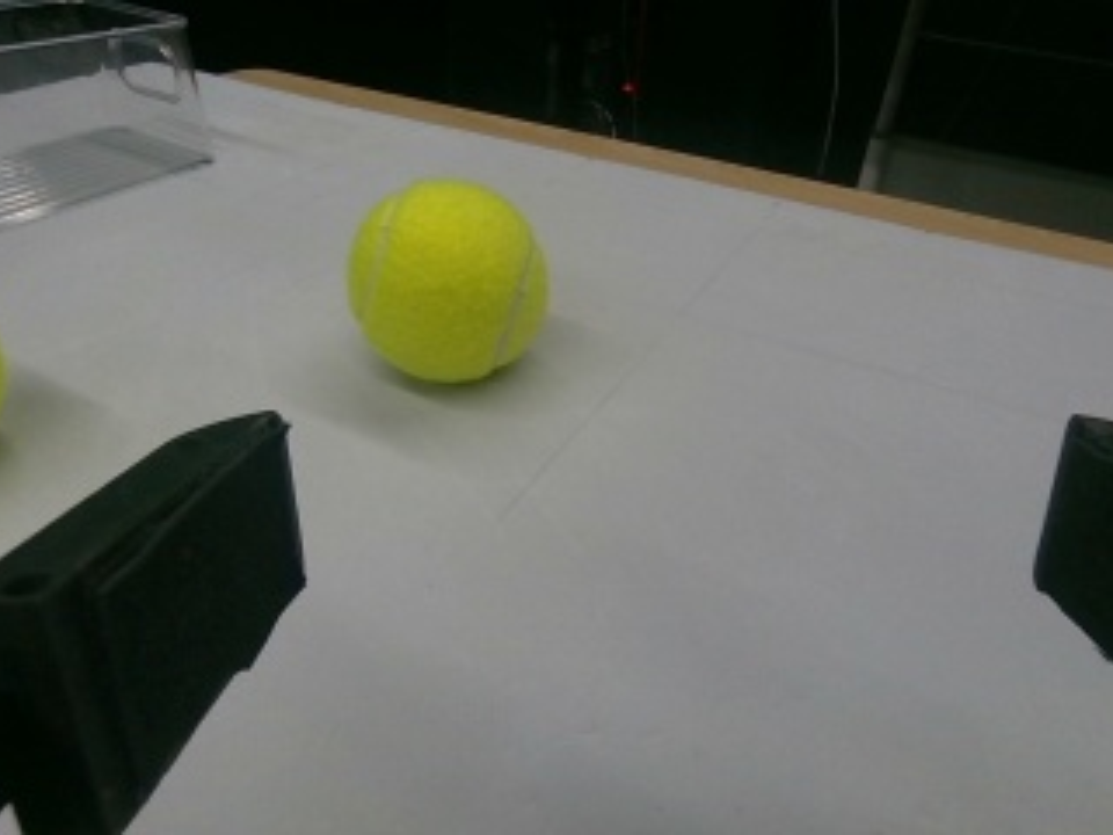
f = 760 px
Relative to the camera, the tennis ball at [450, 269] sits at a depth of 22.4cm.
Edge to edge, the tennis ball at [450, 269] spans 6.2cm.
